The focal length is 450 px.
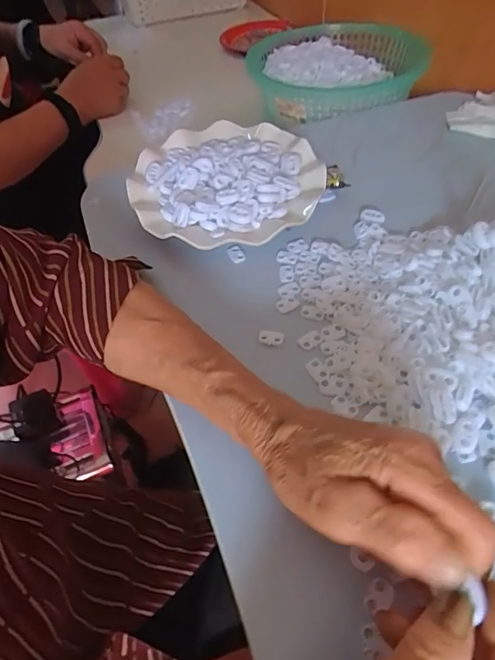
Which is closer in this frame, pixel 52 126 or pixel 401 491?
pixel 401 491

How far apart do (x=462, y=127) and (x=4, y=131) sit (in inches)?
23.89

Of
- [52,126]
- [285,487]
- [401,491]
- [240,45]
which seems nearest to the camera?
[401,491]

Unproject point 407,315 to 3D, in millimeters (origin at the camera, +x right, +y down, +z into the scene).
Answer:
(117, -11, 328)

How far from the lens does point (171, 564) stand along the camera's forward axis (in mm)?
400

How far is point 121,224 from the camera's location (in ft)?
1.369

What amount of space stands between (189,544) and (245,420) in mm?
239

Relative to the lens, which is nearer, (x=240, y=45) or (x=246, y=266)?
(x=246, y=266)

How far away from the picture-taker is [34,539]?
320mm

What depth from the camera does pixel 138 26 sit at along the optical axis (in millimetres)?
1102

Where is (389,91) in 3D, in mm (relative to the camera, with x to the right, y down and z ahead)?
(166, -279, 526)

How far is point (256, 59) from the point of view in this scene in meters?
0.667

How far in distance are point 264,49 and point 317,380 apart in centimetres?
56.8

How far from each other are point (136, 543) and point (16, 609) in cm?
13.2

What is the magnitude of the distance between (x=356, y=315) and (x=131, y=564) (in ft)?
0.915

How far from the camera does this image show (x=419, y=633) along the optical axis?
17.2 cm

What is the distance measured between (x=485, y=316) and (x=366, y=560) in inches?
7.42

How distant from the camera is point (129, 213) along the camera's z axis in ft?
1.352

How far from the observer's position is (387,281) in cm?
35.8

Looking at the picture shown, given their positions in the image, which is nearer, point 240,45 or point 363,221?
point 363,221

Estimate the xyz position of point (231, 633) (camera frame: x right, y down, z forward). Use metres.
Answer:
(-0.015, 0.291, 0.430)

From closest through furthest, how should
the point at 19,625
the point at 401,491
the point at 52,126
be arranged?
the point at 401,491, the point at 19,625, the point at 52,126

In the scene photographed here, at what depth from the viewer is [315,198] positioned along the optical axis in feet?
1.339
